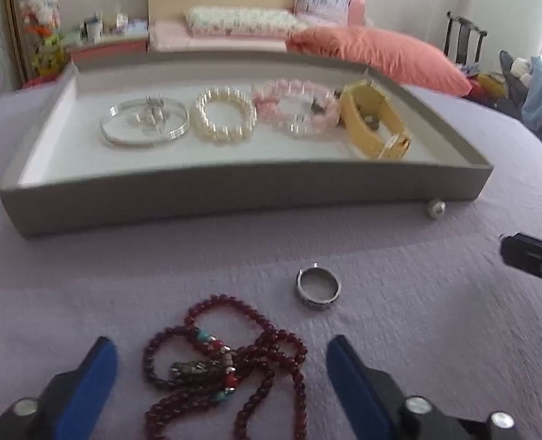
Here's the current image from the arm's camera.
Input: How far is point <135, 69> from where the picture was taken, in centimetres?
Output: 27.5 centimetres
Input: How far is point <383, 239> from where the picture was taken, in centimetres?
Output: 18.0 centimetres
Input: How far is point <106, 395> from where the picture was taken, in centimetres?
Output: 8.2 centimetres
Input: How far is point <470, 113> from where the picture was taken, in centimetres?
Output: 43.2 centimetres
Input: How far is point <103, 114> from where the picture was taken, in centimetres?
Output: 23.3 centimetres
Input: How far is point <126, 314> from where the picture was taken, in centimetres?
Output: 12.2 centimetres
